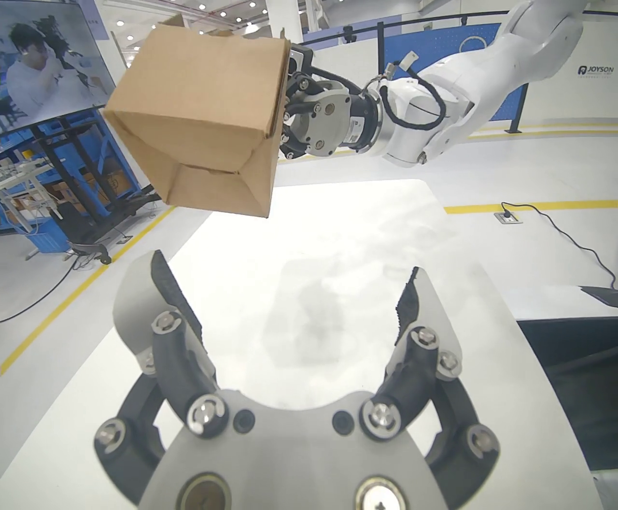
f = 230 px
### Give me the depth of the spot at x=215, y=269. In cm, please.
Approximately 45.9 centimetres.

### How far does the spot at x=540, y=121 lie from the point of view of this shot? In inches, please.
Approximately 93.0 inches.

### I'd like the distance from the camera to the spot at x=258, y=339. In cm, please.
Approximately 31.9 centimetres.

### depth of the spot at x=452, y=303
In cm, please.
Approximately 32.0 centimetres.

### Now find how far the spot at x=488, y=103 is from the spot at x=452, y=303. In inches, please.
Approximately 10.6 inches.

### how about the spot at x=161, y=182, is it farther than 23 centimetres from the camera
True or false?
False.

